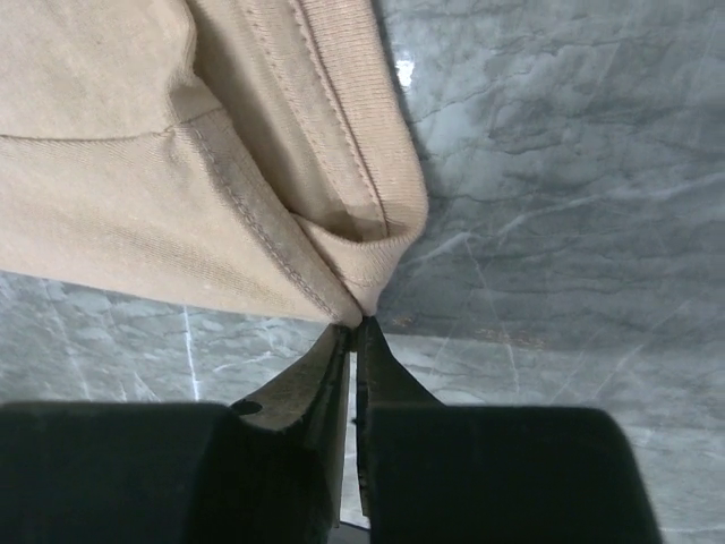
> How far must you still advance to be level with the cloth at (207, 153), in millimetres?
I'd say 9 millimetres.
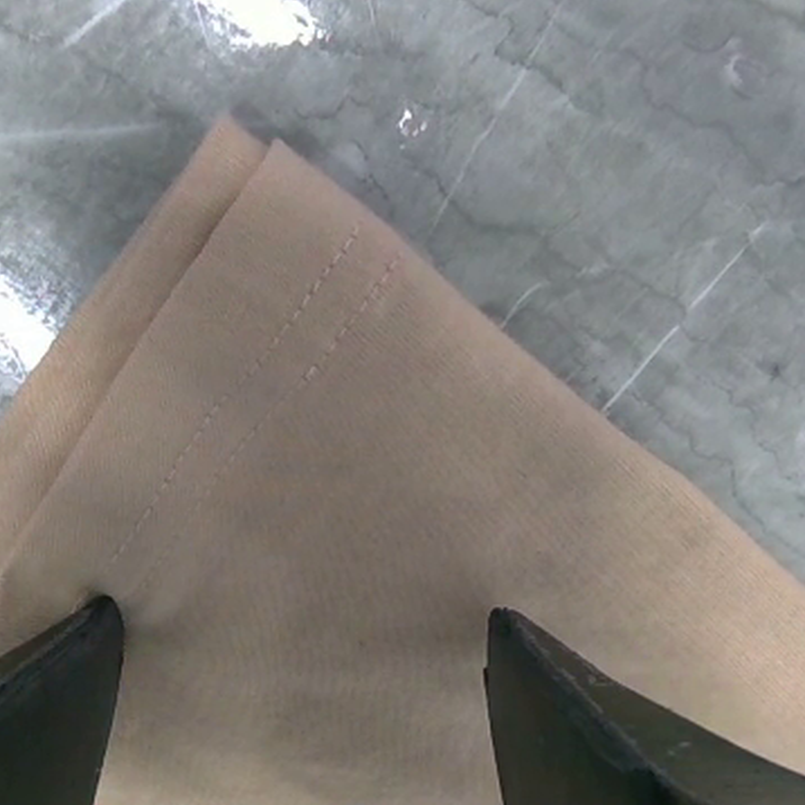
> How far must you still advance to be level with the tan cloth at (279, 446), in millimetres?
I'd say 17 millimetres.
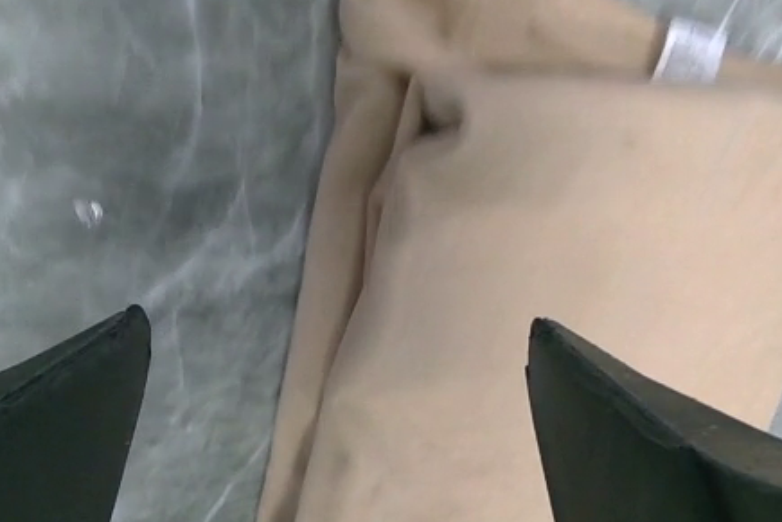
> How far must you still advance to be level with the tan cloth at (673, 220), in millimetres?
I'd say 84 millimetres.
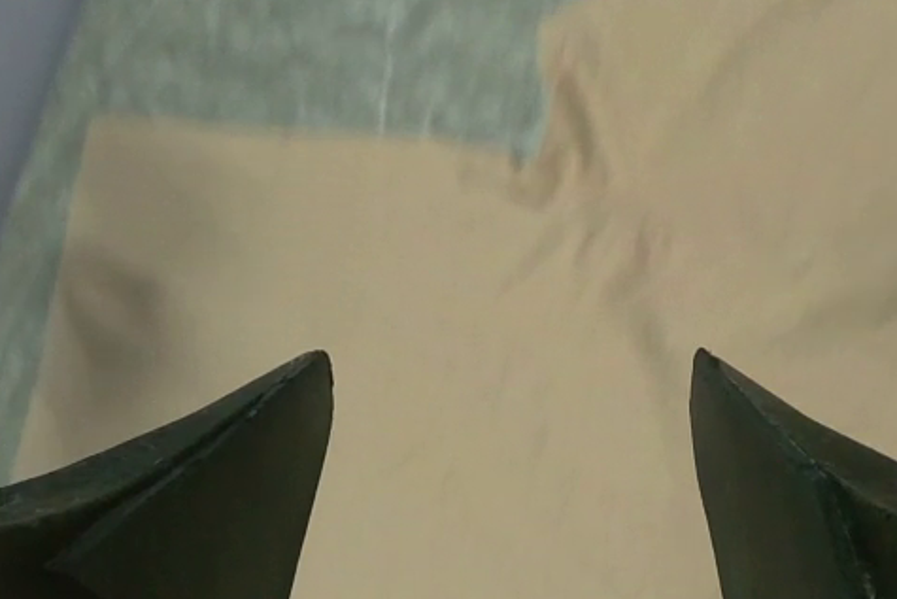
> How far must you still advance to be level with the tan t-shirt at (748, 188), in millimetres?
I'd say 187 millimetres.
